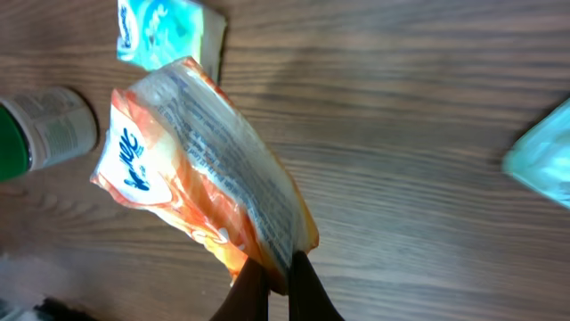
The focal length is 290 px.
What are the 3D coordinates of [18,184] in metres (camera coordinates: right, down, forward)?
(-0.344, 0.033, 0.373)

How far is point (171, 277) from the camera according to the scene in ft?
1.031

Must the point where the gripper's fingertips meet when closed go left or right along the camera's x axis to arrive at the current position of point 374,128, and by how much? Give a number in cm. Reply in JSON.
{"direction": "right", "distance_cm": 5.8}

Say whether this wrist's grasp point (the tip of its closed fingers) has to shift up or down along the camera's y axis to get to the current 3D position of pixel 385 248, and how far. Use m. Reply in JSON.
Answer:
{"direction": "down", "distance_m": 0.029}

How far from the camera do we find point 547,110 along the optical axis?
0.146 m

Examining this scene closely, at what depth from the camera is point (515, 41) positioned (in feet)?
0.464

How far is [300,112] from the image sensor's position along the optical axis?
19.5 cm

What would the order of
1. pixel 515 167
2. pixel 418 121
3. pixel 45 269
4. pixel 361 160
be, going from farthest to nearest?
pixel 45 269, pixel 361 160, pixel 418 121, pixel 515 167

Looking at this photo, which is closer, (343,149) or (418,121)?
(418,121)

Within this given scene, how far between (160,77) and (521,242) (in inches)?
8.31

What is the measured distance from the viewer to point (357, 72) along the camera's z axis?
0.569 feet

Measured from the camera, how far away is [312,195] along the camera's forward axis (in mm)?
214

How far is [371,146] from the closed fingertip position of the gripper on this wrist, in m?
0.115

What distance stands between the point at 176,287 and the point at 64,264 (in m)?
0.205

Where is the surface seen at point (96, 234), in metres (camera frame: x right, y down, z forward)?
(-0.222, 0.090, 0.342)

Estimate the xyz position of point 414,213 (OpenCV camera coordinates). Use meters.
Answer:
(0.087, 0.036, 0.189)

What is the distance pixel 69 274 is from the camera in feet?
1.327

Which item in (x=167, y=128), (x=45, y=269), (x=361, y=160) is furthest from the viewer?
(x=45, y=269)

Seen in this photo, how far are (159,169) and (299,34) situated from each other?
138mm

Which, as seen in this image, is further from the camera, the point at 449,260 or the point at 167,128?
the point at 449,260

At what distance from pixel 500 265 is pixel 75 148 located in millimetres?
343

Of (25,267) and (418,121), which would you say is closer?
(418,121)

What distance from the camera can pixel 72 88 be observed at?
0.273m

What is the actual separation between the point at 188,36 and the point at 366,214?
0.538ft

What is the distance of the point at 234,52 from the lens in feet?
0.652

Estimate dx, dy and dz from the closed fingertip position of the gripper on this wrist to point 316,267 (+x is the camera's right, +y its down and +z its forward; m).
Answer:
(0.028, 0.054, 0.140)
